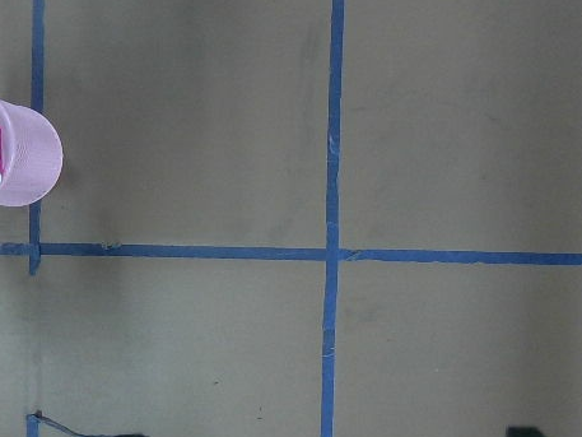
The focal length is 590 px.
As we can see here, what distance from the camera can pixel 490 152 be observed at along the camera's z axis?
49.5 cm

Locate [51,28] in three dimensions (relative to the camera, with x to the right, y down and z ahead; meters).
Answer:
(-0.195, -0.155, 0.481)

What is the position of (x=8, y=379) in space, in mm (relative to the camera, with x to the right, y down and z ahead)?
(-236, 134, 487)

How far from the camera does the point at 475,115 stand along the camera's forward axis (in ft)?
1.621

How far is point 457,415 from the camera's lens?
1.639 feet

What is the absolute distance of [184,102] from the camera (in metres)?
0.486

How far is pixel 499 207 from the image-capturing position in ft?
1.629

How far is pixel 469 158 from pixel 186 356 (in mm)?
287

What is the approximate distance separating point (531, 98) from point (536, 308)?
175 mm

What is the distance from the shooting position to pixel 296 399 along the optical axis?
0.495m

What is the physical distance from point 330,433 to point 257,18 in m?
0.350

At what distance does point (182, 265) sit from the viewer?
489 mm

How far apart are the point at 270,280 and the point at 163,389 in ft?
0.419

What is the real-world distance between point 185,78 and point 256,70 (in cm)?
5.9

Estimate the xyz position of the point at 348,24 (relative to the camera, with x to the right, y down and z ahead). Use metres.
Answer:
(0.047, -0.158, 0.489)

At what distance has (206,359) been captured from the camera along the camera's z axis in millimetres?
492

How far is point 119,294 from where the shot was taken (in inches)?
19.22

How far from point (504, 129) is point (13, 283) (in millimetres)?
426
